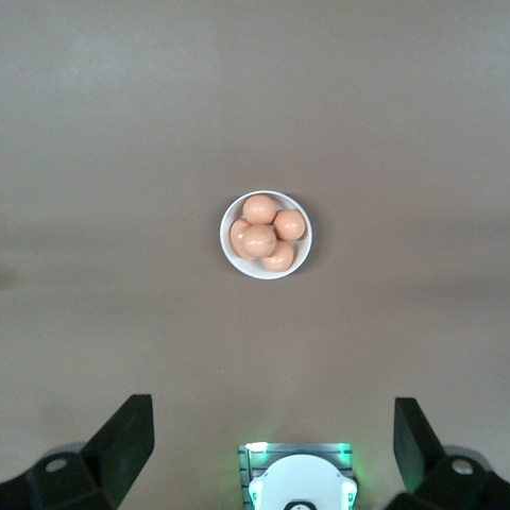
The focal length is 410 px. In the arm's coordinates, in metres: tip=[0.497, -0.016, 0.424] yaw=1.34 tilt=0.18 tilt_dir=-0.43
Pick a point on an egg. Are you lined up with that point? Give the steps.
Egg: pixel (260, 206)
Where the gripper would land: (303, 216)
Error right in the picture: about -0.054 m
Error up in the picture: about 0.015 m
Picture right, in the arm's axes = (cos(yaw), sin(yaw)) = (cos(1.34), sin(1.34)) = (0.229, 0.973)
Picture up, in the arm's axes = (-sin(yaw), cos(yaw)) = (-0.973, 0.229)
Move = error right * picture right + error up * picture up = -0.054 * (0.229, 0.973) + 0.015 * (-0.973, 0.229) = (-0.027, -0.049) m
Goal = tip + move = (0.497, -0.016) + (-0.027, -0.049) = (0.470, -0.065) m
Length of the move = sqrt((-0.027)^2 + (-0.049)^2) = 0.056 m
Lined up (within 0.02 m)? 0.056 >= 0.02, so no
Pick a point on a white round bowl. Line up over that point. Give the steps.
White round bowl: pixel (253, 268)
Where the gripper would land: (303, 216)
Error right in the picture: about -0.069 m
Error up in the picture: about -0.072 m
Picture right, in the arm's axes = (cos(yaw), sin(yaw)) = (cos(1.34), sin(1.34)) = (0.229, 0.973)
Picture up, in the arm's axes = (-sin(yaw), cos(yaw)) = (-0.973, 0.229)
Move = error right * picture right + error up * picture up = -0.069 * (0.229, 0.973) + (-0.072) * (-0.973, 0.229) = (0.054, -0.084) m
Goal = tip + move = (0.497, -0.016) + (0.054, -0.084) = (0.551, -0.100) m
Length of the move = sqrt(0.054^2 + (-0.084)^2) = 0.100 m
Lined up to begin with (within 0.02 m)? 0.100 >= 0.02, so no
